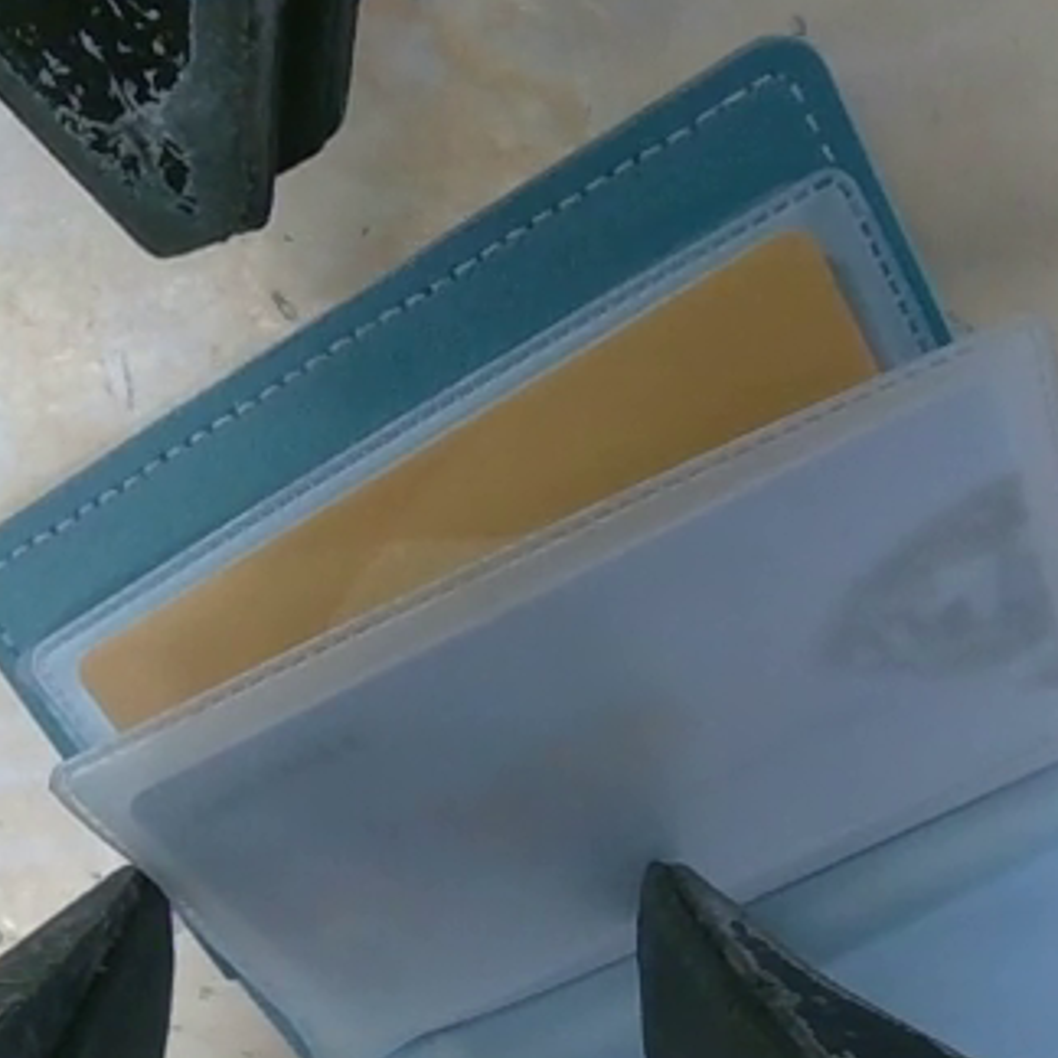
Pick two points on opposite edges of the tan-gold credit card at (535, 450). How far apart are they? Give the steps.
Real size ~ 8.6 cm
Opposite edges: (79, 679), (844, 296)
Size in pixels = sqrt((844 - 79)**2 + (679 - 296)**2) = 856 px
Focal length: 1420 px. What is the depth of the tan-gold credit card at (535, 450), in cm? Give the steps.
Distance = focal length * real size / size in pixels = 1420 * 8.6 / 856 = 14.3 cm
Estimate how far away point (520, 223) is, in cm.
13.8
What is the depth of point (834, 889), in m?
0.154
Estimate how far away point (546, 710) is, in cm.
13.4
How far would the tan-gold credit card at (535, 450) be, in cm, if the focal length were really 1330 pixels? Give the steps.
Distance = focal length * real size / size in pixels = 1330 * 8.6 / 856 = 13.4 cm
